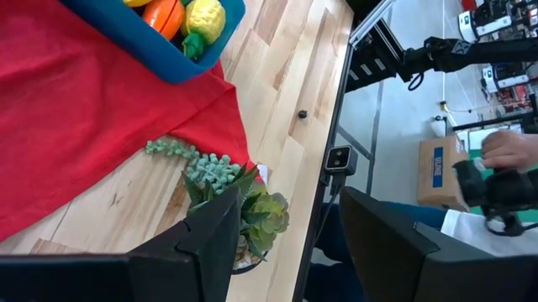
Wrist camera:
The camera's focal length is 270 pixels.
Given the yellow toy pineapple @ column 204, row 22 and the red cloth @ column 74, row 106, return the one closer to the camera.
red cloth
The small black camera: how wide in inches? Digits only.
2.1
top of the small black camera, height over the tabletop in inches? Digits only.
2.3
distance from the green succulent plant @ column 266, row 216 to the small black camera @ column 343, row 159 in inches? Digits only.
10.0
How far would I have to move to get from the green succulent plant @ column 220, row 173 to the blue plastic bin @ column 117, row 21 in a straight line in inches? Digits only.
6.8
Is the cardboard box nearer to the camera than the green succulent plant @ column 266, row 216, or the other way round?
green succulent plant
